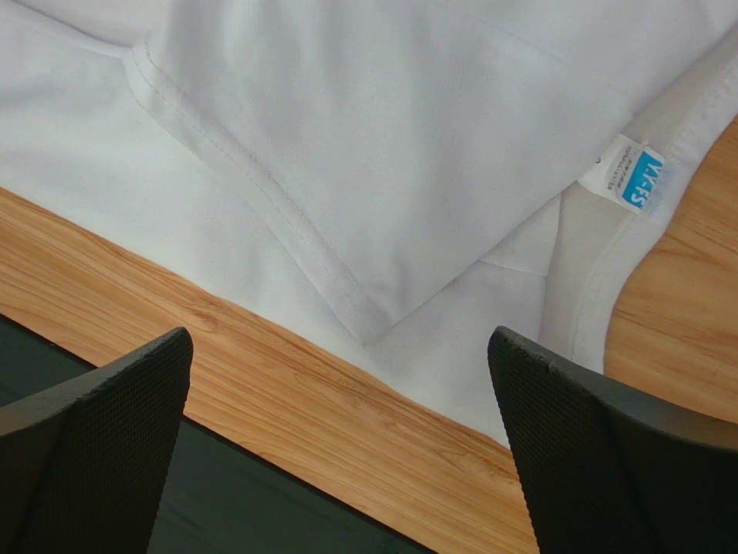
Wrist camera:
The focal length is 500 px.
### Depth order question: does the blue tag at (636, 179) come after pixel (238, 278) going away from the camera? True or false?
false

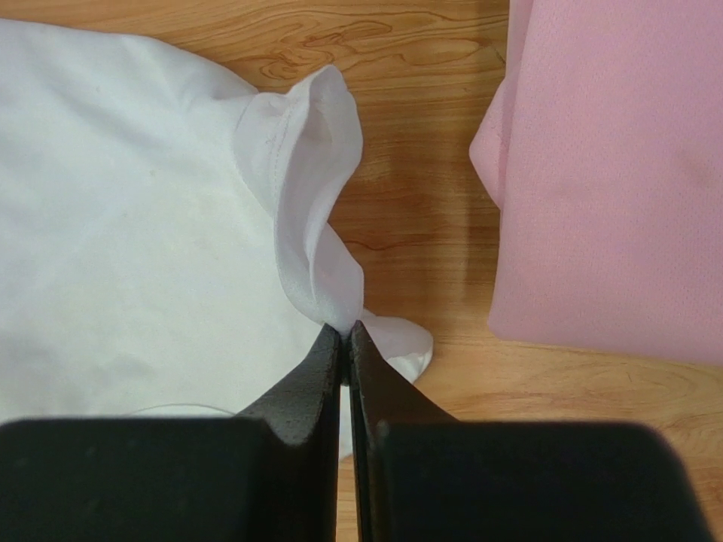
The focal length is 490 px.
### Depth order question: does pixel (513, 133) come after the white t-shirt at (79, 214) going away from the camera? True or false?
false

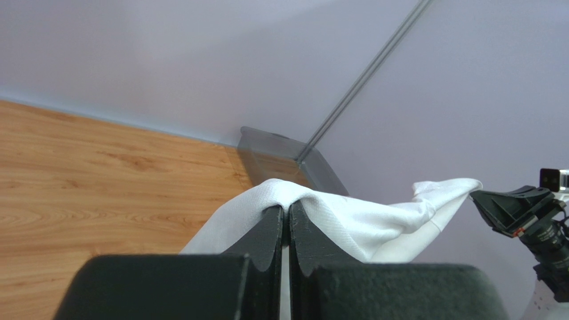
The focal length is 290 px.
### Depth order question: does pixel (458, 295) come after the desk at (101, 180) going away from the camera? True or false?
false

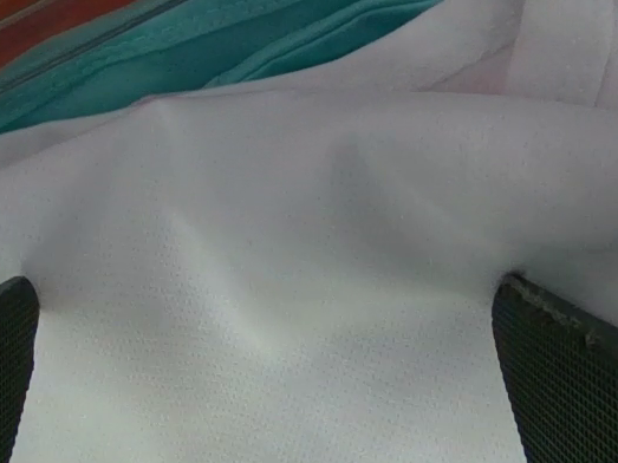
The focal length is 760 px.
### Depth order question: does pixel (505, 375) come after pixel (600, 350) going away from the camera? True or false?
true

